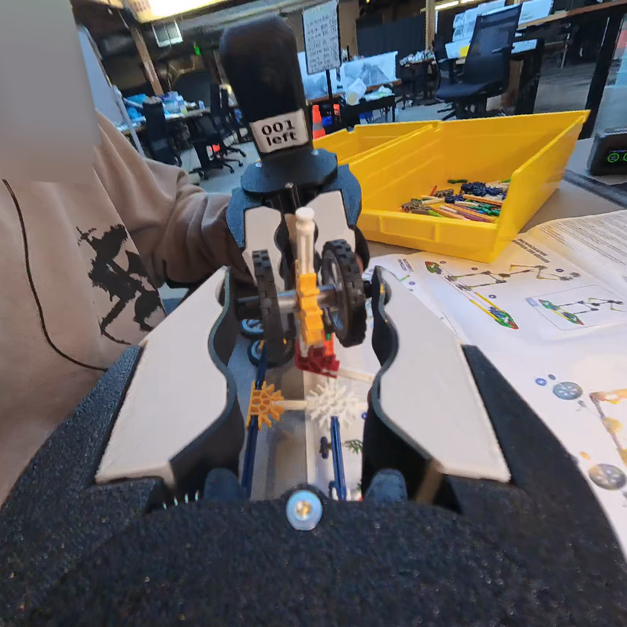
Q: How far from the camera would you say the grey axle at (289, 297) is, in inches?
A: 5 in.
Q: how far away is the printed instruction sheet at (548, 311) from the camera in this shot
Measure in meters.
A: 0.29 m.
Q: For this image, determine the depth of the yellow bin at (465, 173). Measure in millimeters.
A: 574 mm.
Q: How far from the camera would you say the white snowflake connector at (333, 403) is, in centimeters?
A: 23 cm.
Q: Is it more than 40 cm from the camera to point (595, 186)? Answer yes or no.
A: Yes.
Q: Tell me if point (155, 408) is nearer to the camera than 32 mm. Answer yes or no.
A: No.
